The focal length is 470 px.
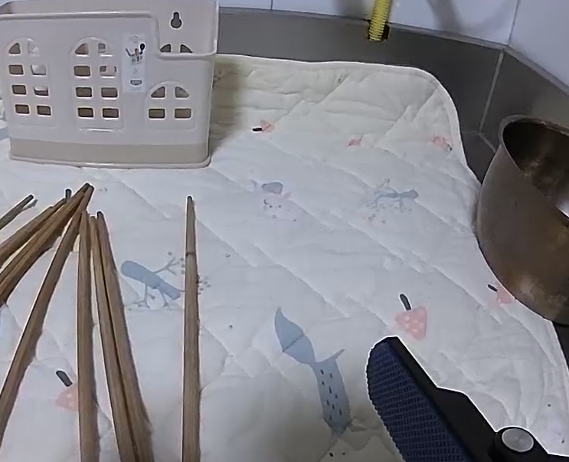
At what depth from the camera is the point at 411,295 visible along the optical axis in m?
0.333

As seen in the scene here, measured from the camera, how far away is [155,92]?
36.7cm

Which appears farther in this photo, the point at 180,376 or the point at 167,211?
the point at 167,211

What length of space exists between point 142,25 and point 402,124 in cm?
32.1

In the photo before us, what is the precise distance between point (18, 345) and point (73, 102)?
21.6cm

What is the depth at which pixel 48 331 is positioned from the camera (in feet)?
0.843

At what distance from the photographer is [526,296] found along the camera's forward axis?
340 mm

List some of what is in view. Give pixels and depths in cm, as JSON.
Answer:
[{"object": "chopsticks", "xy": [86, 349], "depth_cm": 25.0}, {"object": "mat", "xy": [327, 227], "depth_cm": 38.0}, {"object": "holder", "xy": [102, 89], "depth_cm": 35.6}]

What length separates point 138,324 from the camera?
0.276m

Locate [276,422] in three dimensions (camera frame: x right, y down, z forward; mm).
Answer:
(0, 103, 241)

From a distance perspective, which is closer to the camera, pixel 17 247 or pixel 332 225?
pixel 17 247

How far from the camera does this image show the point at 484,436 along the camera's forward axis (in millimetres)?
77

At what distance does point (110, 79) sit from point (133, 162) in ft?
0.269

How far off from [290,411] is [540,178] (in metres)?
0.341

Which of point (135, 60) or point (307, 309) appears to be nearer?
point (307, 309)

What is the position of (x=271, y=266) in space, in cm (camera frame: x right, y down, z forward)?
(-0.9, 2.5, 33.5)

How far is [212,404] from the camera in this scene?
0.243m

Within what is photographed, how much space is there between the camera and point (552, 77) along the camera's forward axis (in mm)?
479
